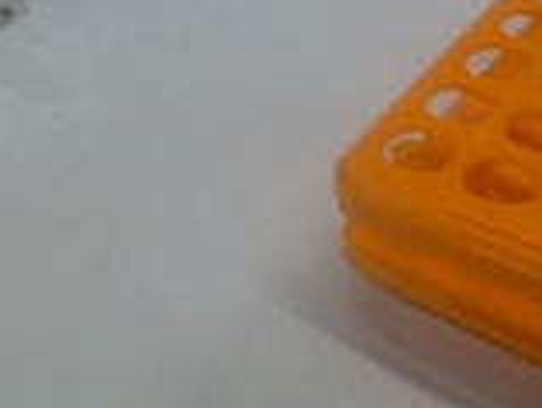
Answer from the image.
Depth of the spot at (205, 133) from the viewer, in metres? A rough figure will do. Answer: 0.30 metres
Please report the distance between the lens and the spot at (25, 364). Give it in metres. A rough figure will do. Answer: 0.22 metres
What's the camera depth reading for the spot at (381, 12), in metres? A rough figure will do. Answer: 0.35 metres
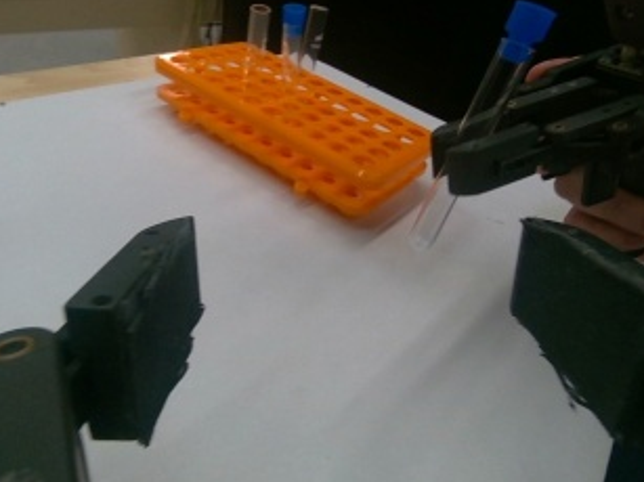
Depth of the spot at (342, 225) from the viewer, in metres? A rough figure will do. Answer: 0.35 metres
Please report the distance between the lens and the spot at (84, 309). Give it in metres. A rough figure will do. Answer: 0.07 metres
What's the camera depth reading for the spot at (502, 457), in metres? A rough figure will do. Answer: 0.23 metres
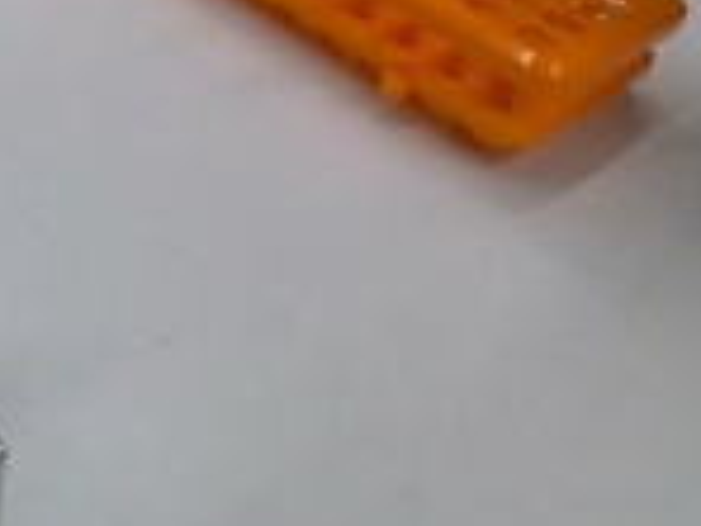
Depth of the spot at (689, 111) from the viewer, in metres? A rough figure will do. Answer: 0.46 metres
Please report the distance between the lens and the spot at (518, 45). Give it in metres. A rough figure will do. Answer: 0.35 metres
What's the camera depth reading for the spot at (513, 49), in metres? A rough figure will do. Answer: 0.35 metres
